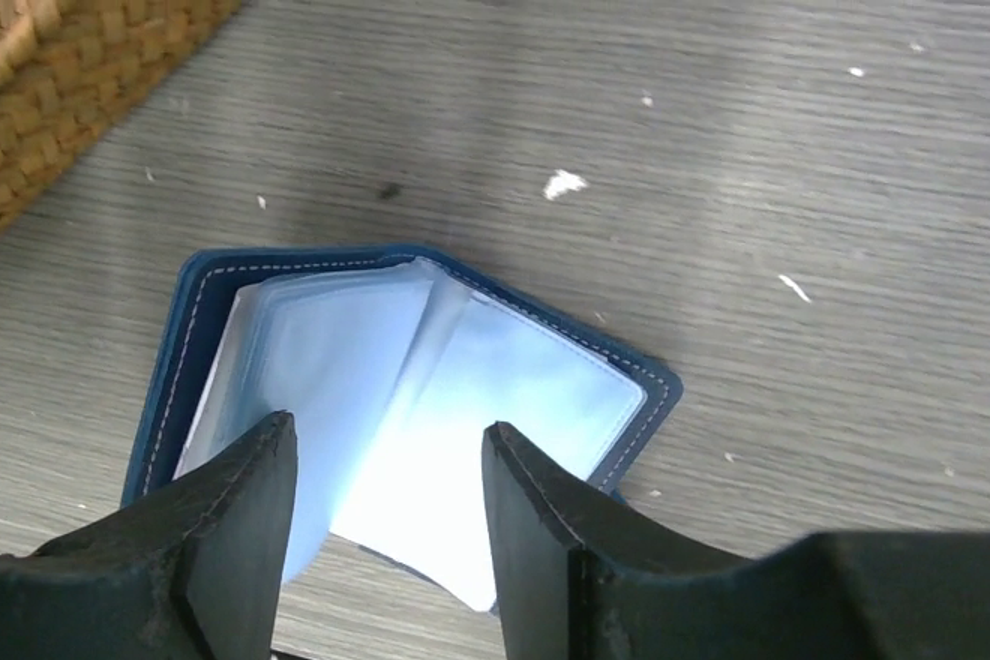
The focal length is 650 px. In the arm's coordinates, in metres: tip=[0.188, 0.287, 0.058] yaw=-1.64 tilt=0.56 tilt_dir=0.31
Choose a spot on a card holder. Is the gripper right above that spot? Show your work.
Card holder: pixel (407, 375)
Spot straight below the gripper: (424, 368)
Gap right in the image ≈ -0.005 m
Gap up in the image ≈ -0.002 m
Image right, in the arm's axes = (cos(yaw), sin(yaw)) = (cos(-1.64), sin(-1.64)) = (-0.069, -0.998)
Image up, in the arm's axes = (-sin(yaw), cos(yaw)) = (0.998, -0.069)
Move = gap right × image right + gap up × image up = -0.005 × (-0.069, -0.998) + (-0.002) × (0.998, -0.069) = (-0.002, 0.005) m
New position = tip + move = (0.188, 0.287) + (-0.002, 0.005) = (0.186, 0.292) m
Distance to move = √((-0.002)² + 0.005²) = 0.005 m
Lined up (within 0.02 m)? 0.005 < 0.02, so yes
